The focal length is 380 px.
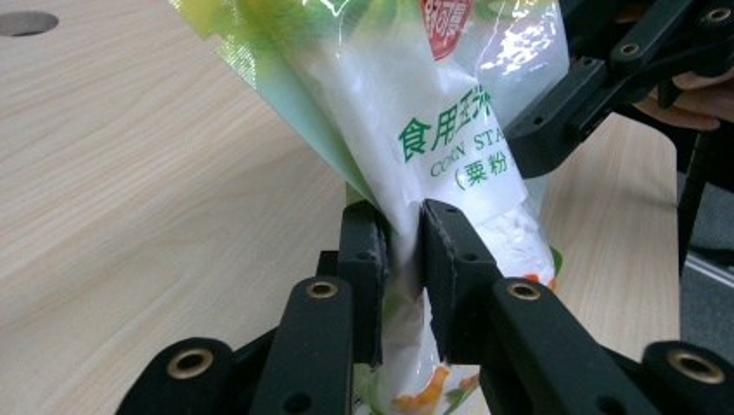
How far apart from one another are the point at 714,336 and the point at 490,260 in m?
1.29

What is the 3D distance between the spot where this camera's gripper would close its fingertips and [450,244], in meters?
0.03

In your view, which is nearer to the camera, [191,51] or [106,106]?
[106,106]

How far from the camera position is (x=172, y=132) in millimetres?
246

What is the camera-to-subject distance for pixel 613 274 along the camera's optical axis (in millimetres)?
220

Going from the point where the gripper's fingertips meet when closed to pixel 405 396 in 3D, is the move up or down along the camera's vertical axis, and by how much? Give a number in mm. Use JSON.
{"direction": "down", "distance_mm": 41}

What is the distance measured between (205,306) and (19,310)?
0.08 m

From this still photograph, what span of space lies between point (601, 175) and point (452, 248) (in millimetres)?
259

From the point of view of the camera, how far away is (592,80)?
0.12 m

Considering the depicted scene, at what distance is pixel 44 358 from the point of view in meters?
0.15

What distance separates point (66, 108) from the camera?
0.25 metres

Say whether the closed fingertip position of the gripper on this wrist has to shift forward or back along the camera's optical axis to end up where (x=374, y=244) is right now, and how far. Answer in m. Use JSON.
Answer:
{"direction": "back", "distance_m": 0.030}

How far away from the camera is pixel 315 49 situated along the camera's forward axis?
0.08 m

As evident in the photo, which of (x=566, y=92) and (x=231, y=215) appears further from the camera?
(x=231, y=215)

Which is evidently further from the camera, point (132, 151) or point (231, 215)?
point (132, 151)

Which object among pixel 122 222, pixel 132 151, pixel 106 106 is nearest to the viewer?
pixel 122 222

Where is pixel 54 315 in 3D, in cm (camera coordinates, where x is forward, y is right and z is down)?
(16.1, -13.5, 4.7)

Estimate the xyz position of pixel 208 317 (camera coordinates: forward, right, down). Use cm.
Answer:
(17.0, -7.2, 5.0)

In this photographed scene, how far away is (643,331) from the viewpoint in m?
0.20

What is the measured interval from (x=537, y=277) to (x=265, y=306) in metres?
0.12

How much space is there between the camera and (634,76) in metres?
0.13

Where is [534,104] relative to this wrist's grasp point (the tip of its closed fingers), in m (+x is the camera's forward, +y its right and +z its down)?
(0.014, 0.047, -0.043)

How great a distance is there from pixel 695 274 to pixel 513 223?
4.489 ft

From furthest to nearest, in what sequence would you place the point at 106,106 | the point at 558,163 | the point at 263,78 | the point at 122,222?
the point at 106,106, the point at 122,222, the point at 558,163, the point at 263,78

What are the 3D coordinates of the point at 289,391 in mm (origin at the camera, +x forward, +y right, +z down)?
(49, -10, 24)

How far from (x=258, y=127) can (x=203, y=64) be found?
92 millimetres

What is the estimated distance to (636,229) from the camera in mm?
248
